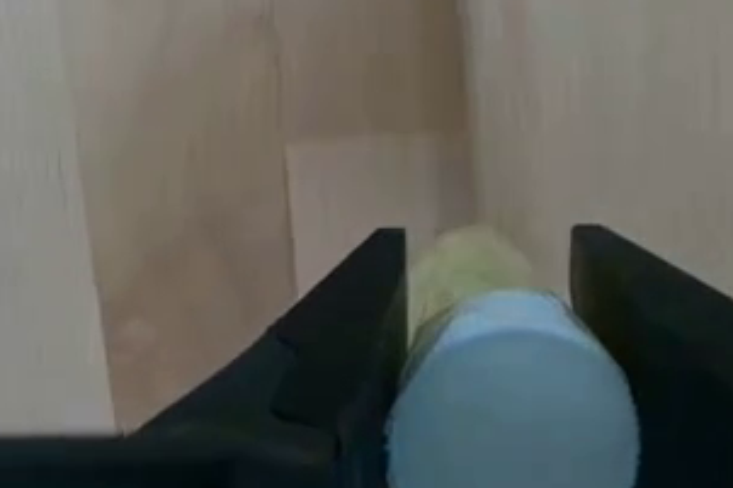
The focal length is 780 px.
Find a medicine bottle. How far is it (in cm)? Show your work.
Pixel: (506, 418)
Opposite edges: (396, 401), (632, 401)
Size in pixels = 632 - 396 = 236 px
Physical size ≈ 2.3 cm
Depth = focal length × physical size / size in pixels = 780 × 2.3 / 236 = 7.6 cm
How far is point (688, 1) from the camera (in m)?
0.144
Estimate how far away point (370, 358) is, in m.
0.070
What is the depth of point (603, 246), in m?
0.099
